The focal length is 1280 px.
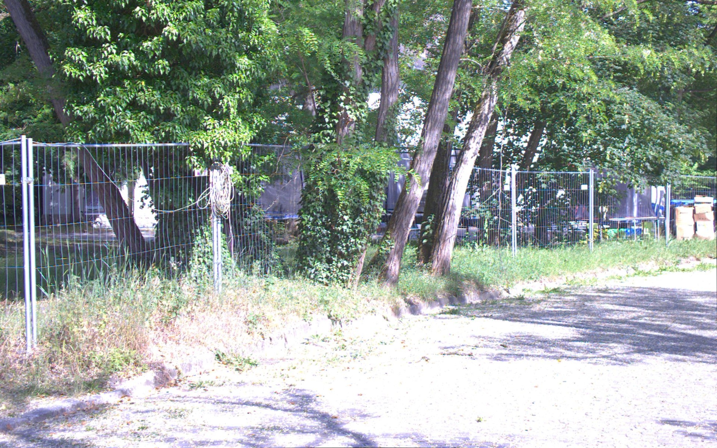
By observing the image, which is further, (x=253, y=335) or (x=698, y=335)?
(x=698, y=335)

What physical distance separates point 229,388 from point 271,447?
2674mm

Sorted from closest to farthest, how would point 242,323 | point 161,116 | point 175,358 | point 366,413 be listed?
point 366,413 → point 175,358 → point 242,323 → point 161,116

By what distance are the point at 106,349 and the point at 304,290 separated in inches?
180

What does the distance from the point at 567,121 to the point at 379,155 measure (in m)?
13.8

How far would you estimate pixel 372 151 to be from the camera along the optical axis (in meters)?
14.4

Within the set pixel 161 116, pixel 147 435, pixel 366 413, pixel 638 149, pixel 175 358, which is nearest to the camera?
pixel 147 435

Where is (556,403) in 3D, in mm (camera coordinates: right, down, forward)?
(1492, 1359, 9511)

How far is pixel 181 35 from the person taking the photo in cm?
1296

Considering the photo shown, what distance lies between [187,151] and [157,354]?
3.12m

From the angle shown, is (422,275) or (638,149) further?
(638,149)

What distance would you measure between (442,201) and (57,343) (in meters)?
9.55

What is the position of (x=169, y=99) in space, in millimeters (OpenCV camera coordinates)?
(-1957, -1255, 13439)

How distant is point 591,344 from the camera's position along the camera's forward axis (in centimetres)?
1319

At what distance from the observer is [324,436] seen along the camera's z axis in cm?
835

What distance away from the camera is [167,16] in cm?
1286

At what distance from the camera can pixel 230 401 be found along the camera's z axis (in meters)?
9.75

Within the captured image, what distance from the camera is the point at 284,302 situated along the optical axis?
569 inches

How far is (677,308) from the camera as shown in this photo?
1747cm

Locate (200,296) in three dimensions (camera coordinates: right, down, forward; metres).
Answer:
(-1.57, 0.78, 12.95)

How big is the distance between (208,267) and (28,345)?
171 inches

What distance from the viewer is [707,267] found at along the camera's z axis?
26.8m

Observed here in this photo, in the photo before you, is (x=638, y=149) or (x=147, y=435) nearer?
(x=147, y=435)
